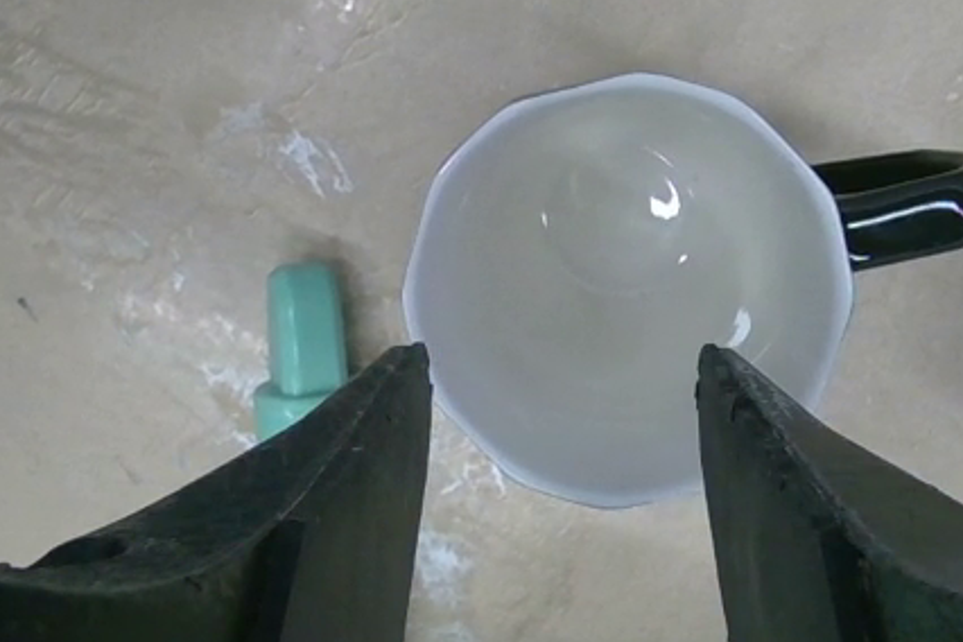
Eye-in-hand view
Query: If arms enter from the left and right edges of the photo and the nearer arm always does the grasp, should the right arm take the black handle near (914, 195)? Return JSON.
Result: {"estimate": "yes"}
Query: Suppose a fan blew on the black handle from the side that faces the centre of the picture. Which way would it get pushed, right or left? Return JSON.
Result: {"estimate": "right"}
